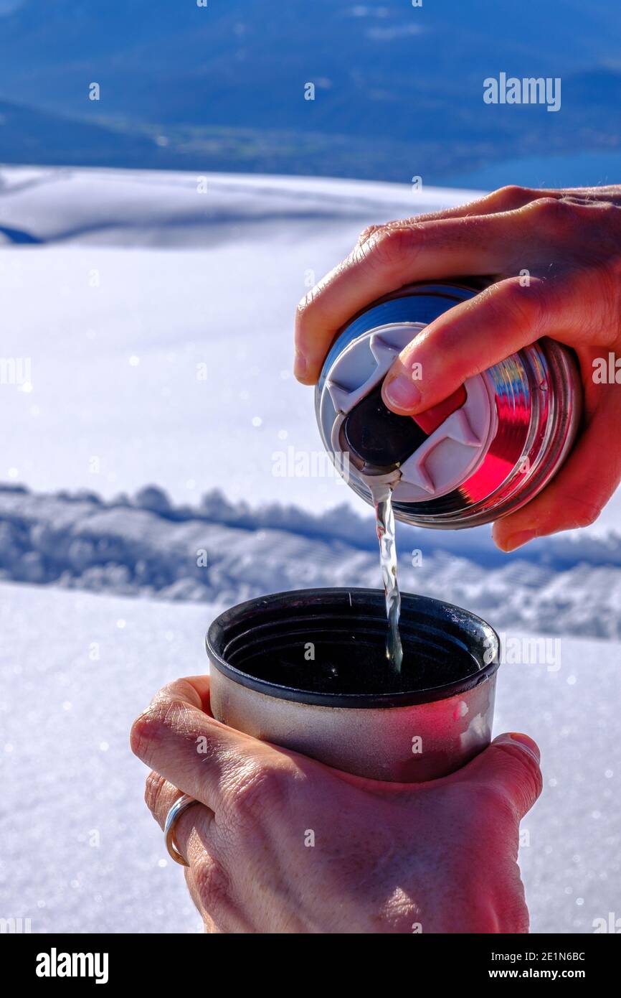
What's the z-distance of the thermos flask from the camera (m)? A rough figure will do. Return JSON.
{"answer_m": 0.40}
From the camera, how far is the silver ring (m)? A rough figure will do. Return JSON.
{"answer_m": 0.42}
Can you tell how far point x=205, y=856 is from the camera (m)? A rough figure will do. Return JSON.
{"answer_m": 0.40}
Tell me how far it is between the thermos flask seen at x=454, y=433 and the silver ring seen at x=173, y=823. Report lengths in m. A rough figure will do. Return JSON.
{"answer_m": 0.14}
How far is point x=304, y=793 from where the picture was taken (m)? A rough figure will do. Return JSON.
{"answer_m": 0.38}
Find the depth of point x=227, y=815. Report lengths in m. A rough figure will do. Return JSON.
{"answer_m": 0.39}
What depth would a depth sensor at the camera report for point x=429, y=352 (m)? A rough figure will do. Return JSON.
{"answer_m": 0.38}
